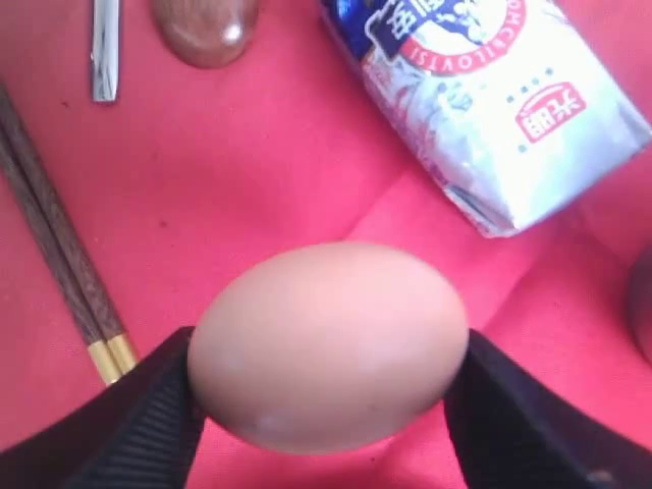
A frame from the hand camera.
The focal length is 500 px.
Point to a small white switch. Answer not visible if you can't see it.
not visible
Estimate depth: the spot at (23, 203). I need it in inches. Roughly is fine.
Estimated at 7 inches.
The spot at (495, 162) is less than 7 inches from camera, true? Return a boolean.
true
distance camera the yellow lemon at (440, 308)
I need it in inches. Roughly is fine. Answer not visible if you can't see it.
not visible
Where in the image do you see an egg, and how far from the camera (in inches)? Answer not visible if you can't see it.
(328, 346), 3 inches
